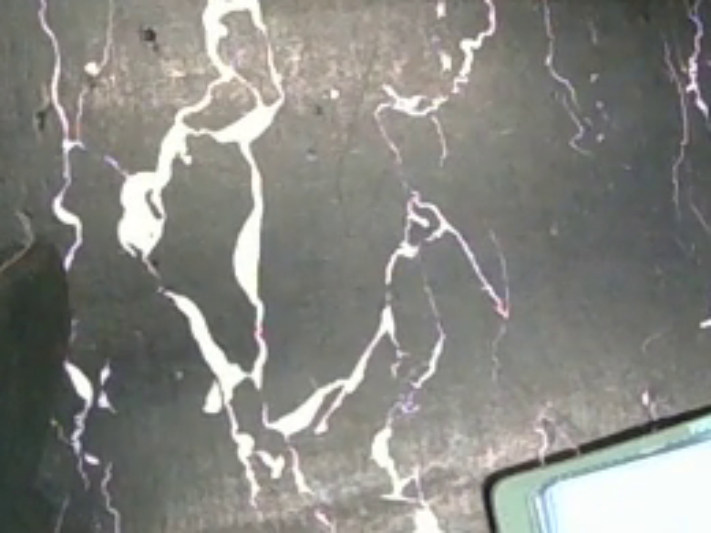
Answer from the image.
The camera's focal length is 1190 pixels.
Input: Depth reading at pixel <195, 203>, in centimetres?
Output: 30.0 cm
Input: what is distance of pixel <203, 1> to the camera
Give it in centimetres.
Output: 30.1 cm
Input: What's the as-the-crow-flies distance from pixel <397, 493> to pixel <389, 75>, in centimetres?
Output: 10.8 cm
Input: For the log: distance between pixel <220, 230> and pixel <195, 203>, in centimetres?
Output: 0.9 cm
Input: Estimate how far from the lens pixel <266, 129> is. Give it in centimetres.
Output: 30.4 cm
